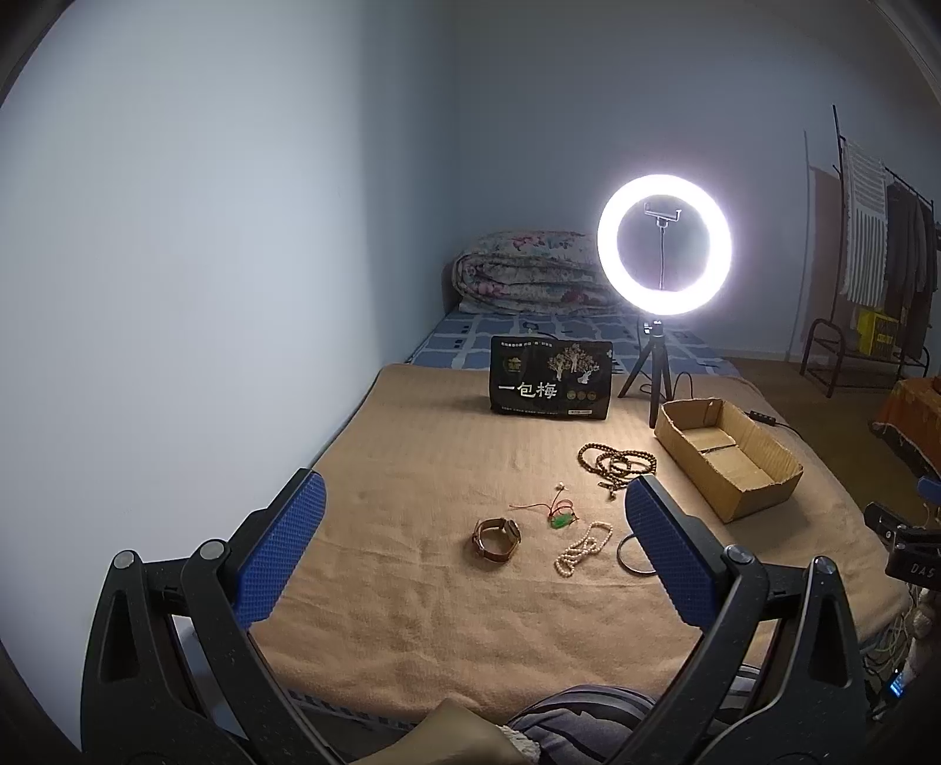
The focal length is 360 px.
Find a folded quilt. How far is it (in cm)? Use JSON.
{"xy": [530, 274], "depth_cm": 139.3}
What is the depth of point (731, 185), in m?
1.453
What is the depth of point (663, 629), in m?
0.275
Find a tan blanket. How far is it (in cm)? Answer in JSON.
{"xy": [412, 471], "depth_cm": 55.4}
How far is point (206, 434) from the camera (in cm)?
34.8
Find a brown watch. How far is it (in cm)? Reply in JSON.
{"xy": [497, 537], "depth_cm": 43.0}
